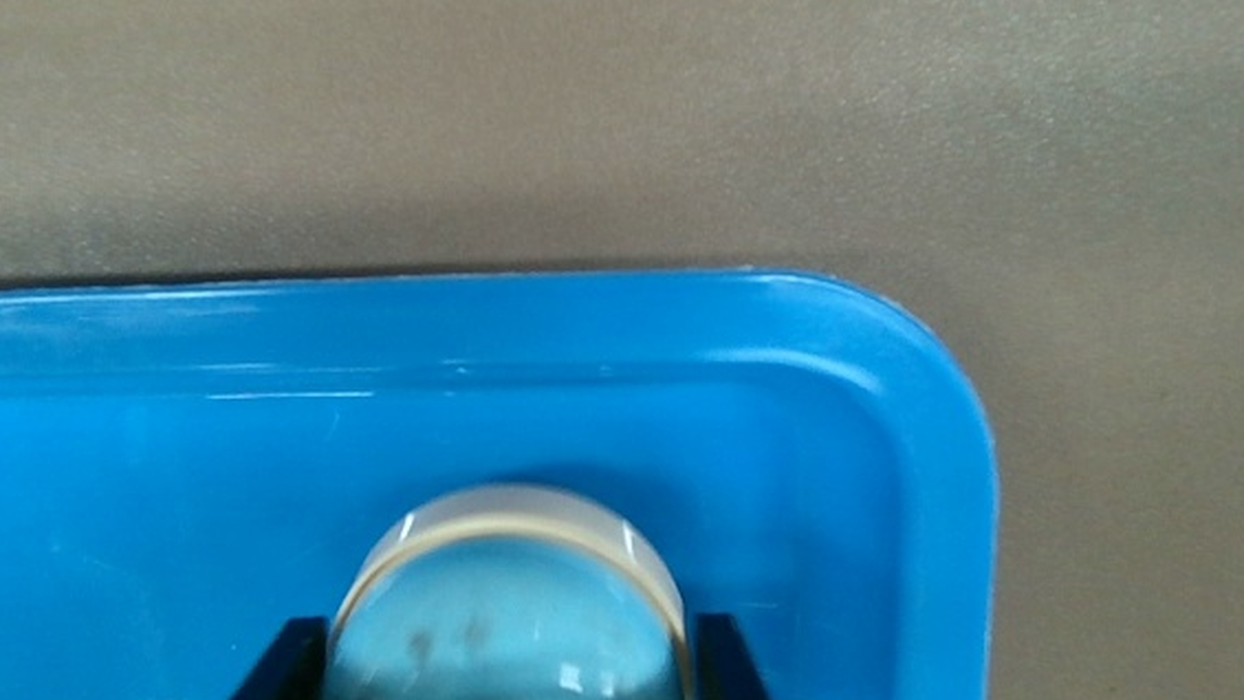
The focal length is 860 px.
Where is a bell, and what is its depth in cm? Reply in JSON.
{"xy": [509, 652], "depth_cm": 12.3}
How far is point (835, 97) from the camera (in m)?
0.15
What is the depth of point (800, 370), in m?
0.13
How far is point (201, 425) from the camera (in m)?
0.17
